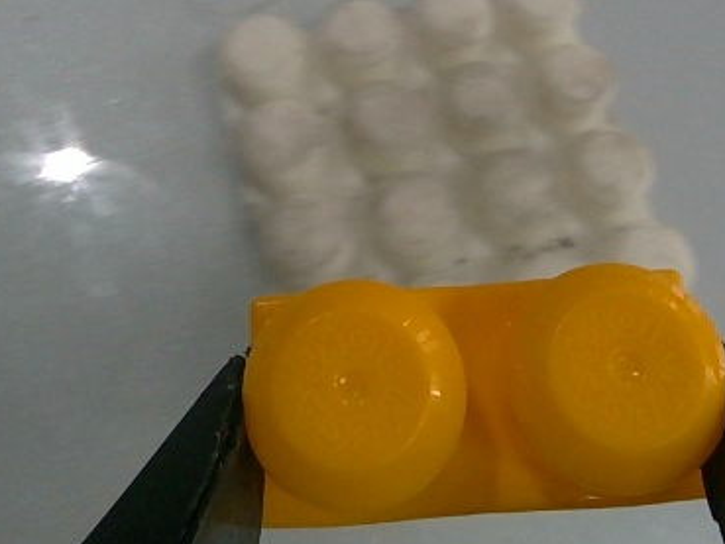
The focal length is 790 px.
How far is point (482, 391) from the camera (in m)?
0.095
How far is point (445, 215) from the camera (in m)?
0.233
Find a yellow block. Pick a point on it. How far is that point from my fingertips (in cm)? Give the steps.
Where the fingertips would meet: at (453, 347), depth ≈ 10.2 cm
Yellow block: at (574, 387), depth ≈ 8.6 cm
Ahead = object depth - fingertip depth = 8.6 - 10.2 = -1.6 cm
Right of the fingertips ≈ 1.2 cm
Down from the fingertips ≈ 0.1 cm
Straight-line distance = √(ahead² + right² + down²) = √((-1.6)² + 1.2² + 0.1²) = 2.0 cm
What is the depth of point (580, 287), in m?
0.091
